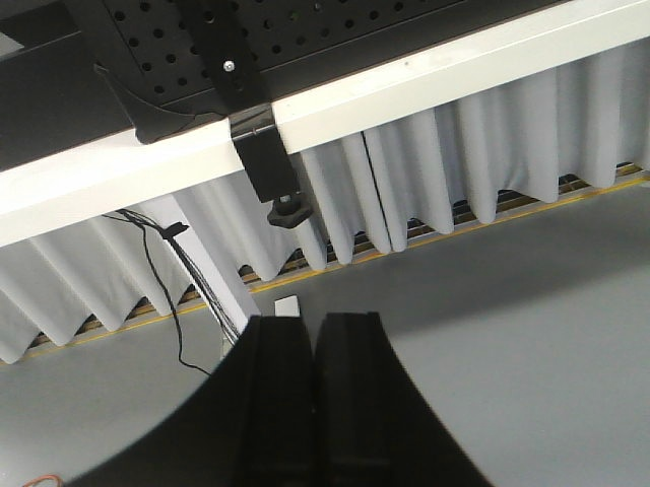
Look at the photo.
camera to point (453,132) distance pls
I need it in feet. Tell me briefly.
Close to 4.0 ft.
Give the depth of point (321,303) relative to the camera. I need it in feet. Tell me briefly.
About 4.4 ft.
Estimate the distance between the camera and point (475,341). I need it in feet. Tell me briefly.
Maybe 3.7 ft.
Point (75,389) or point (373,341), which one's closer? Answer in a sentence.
That's point (373,341).
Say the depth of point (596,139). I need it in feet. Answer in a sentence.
Its depth is about 4.1 ft.
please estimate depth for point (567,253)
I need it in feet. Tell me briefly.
Around 4.1 ft.
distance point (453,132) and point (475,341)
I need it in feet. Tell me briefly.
About 1.6 ft, straight-line.
